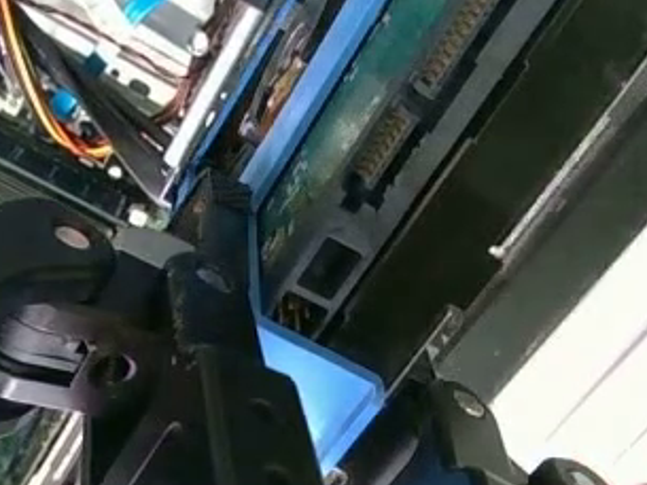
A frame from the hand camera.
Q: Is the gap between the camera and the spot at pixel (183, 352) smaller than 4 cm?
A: No
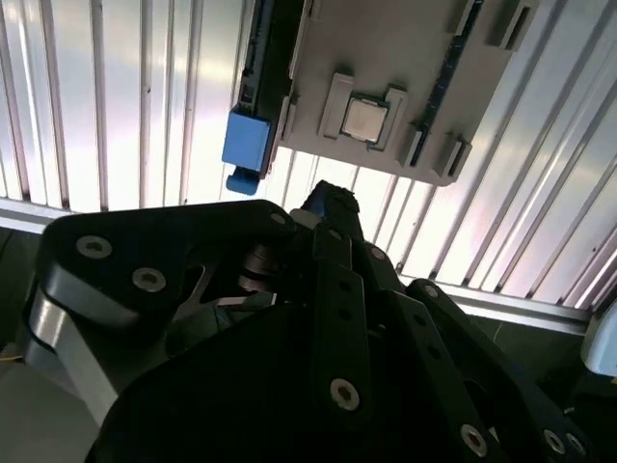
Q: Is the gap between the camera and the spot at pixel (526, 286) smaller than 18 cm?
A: No
